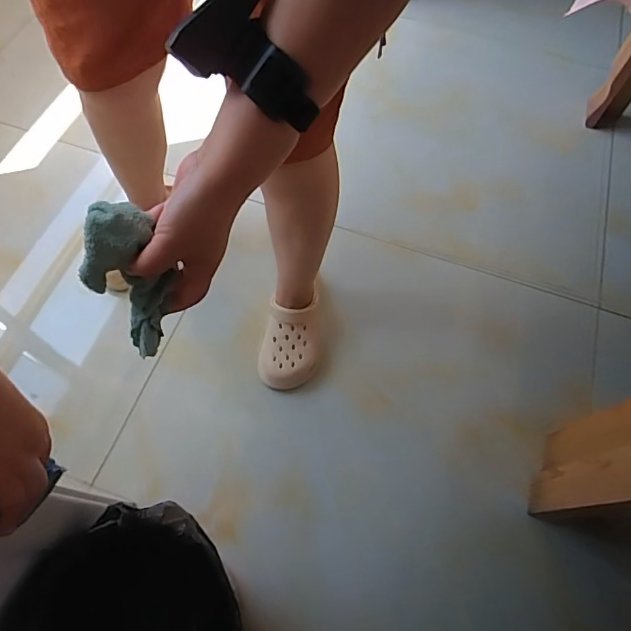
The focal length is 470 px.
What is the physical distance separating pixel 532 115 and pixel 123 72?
1.250 meters

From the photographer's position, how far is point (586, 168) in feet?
3.998

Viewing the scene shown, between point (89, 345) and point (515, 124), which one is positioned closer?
point (89, 345)

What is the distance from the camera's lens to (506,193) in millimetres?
1392

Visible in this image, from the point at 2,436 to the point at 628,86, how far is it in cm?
140.9

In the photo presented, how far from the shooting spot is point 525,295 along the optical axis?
1.176 metres

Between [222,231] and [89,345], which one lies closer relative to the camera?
[222,231]

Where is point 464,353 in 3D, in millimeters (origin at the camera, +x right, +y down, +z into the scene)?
(382, 97, 1193)

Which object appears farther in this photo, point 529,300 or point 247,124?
point 529,300

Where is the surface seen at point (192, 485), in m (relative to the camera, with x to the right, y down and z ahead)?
(-0.218, 0.301, 0.824)

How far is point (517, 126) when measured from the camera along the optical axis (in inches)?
56.20

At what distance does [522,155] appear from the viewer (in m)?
1.391

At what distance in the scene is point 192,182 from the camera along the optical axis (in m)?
0.347

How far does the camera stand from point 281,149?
34.2cm

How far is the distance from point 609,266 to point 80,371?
115.1 cm

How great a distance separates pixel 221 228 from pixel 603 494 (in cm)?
62.9

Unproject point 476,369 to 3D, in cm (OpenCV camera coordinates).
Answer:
(38.6, 12.9, 111.4)

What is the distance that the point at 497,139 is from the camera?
145.3cm

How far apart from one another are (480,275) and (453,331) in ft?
0.593

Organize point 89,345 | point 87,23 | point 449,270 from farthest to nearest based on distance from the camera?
point 449,270 > point 89,345 > point 87,23

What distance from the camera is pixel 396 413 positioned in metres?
1.027

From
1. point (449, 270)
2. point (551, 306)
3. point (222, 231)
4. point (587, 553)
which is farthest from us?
point (449, 270)

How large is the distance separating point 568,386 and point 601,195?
0.530 m
